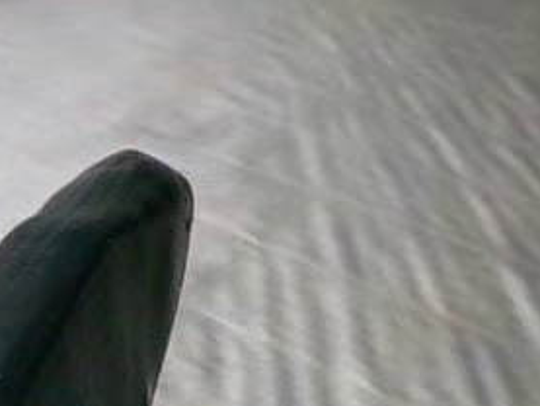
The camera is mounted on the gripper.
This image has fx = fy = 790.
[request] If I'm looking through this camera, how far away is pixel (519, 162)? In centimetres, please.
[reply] 79.3 centimetres
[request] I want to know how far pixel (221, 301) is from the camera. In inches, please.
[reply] 26.5 inches
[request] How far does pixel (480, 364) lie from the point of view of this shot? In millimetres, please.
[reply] 582 millimetres
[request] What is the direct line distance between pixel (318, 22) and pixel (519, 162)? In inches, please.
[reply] 17.4 inches
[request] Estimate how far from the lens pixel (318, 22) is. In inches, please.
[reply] 44.5 inches
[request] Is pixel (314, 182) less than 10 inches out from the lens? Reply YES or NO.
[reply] NO
